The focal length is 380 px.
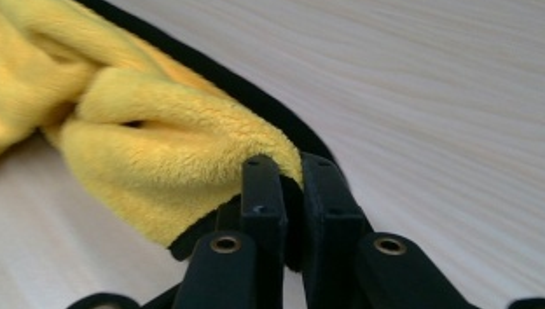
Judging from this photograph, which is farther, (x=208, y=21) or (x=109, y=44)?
(x=208, y=21)

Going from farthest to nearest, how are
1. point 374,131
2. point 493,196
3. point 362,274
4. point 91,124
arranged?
point 374,131
point 493,196
point 91,124
point 362,274

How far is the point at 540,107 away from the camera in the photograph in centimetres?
24.1

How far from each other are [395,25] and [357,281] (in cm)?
28.0

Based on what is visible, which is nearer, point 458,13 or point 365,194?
point 365,194

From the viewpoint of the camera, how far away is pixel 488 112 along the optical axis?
24.2 cm

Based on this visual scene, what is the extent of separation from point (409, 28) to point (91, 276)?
0.920 feet

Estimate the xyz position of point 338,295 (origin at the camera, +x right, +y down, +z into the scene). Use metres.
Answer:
(0.013, 0.028, 0.075)

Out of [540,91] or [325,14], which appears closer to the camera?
[540,91]

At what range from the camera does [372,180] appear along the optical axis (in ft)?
0.71

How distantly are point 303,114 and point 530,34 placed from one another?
0.592 ft

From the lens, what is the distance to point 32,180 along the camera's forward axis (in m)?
0.23

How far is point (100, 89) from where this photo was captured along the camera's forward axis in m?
0.16

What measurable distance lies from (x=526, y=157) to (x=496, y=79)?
6.6 centimetres

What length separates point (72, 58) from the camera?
0.624 feet

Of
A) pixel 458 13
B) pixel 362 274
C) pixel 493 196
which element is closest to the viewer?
pixel 362 274

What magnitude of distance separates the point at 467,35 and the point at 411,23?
1.63 inches

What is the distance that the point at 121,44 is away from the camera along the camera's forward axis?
0.17m

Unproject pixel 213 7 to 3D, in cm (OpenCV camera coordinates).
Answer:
(-5.4, -13.6, 34.8)

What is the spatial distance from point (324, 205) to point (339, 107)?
18.6cm

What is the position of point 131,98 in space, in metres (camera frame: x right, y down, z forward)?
(-0.055, -0.022, 0.145)

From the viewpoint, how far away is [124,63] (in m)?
0.17

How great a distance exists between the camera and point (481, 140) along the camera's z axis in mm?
229
